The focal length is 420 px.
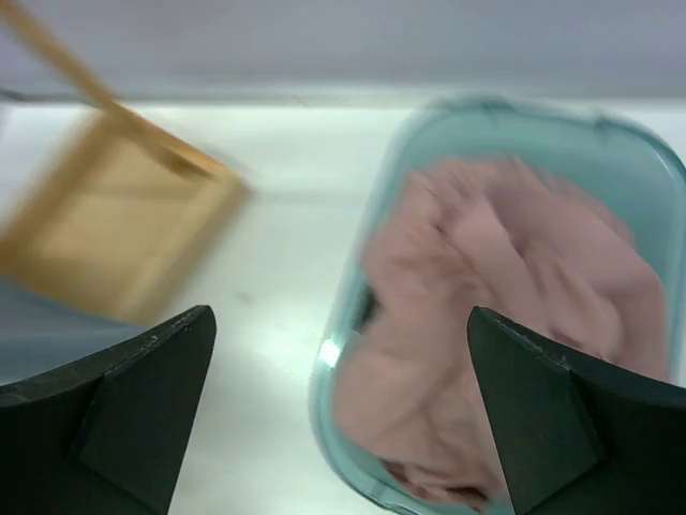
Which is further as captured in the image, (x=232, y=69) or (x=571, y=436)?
(x=232, y=69)

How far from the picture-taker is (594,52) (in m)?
0.440

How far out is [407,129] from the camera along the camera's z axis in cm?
52.0

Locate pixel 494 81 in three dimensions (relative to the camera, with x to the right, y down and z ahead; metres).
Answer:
(0.184, -0.209, 0.500)

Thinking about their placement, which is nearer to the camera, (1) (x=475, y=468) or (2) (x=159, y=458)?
(2) (x=159, y=458)

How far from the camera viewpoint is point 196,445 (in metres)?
0.446

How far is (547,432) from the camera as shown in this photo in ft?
0.293

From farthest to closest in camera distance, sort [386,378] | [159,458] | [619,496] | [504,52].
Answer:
[504,52]
[386,378]
[159,458]
[619,496]

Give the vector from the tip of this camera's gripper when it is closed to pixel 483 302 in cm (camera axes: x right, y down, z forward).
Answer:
(10.6, 1.4, 15.3)

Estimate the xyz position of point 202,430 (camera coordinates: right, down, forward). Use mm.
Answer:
(-149, 187, 450)

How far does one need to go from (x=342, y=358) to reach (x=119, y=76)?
54.8 centimetres

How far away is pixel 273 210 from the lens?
0.522 m

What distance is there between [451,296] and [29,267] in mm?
564

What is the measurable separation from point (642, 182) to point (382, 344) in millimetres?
283

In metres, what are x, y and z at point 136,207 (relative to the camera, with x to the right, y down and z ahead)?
(-0.274, -0.065, 0.563)

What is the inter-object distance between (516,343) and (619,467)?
0.133 ft

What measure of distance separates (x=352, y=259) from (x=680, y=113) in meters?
0.399

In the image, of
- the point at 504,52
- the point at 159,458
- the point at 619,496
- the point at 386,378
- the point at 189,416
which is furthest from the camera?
the point at 504,52

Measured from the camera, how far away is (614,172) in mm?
386

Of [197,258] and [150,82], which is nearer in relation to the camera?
[197,258]

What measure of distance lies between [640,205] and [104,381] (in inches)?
17.08

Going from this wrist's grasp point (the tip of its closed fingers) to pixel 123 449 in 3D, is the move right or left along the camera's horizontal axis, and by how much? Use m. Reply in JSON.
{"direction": "left", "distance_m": 0.044}

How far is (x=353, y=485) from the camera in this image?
1.076 feet

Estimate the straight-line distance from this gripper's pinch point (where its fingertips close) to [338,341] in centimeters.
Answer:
22.7

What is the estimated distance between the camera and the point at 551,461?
0.289 feet

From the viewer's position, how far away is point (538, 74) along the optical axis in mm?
481

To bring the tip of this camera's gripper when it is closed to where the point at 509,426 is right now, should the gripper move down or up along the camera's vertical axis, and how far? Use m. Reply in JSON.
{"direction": "down", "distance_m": 0.026}
